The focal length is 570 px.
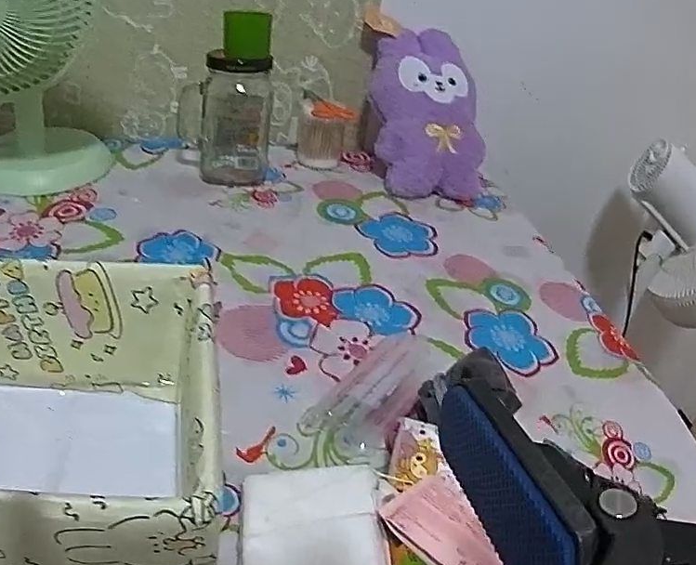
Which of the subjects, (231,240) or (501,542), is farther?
(231,240)

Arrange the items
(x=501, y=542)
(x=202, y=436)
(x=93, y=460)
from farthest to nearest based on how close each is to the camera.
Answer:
(x=93, y=460) → (x=202, y=436) → (x=501, y=542)

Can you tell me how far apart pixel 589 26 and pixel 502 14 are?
0.153 meters

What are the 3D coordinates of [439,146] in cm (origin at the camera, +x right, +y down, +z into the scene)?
(10.7, -14.9, 63.0)

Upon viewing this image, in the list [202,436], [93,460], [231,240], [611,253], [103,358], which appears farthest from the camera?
[611,253]

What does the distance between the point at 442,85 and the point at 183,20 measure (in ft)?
1.065

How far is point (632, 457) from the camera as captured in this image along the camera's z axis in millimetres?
350

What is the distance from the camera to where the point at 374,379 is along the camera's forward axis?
0.351m

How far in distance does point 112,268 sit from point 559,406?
0.312 metres

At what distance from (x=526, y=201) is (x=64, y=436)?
75.8cm

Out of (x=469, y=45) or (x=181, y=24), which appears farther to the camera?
(x=469, y=45)

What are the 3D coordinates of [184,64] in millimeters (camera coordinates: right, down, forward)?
(-198, -272, 656)

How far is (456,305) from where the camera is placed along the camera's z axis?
0.478 meters

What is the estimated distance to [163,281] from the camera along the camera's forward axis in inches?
11.15

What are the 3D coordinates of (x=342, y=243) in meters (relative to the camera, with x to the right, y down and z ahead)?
(-0.005, -0.036, 0.537)

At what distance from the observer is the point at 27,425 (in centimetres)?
27.9

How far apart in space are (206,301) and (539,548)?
0.703 ft

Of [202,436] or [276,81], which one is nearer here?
[202,436]

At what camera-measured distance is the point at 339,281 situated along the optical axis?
1.579 feet

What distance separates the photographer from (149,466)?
0.278 meters

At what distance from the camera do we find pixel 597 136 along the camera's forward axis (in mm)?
832

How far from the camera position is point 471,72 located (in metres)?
0.737

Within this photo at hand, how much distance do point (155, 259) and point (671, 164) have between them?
677 millimetres
